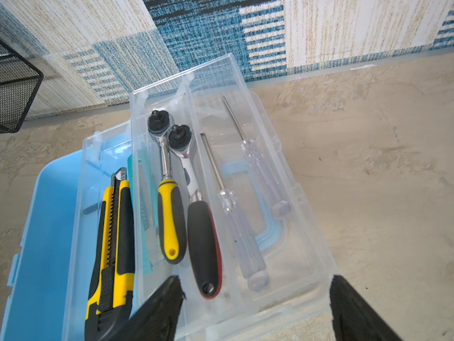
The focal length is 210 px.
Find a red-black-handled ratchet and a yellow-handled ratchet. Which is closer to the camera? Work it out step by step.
Red-black-handled ratchet: at (202, 245), depth ≈ 14.9 cm
Yellow-handled ratchet: at (167, 197), depth ≈ 17.4 cm
Comparison: 14.9 < 17.4
Answer: red-black-handled ratchet
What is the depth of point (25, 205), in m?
0.369
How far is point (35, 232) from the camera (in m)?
0.260
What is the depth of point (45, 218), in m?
0.277
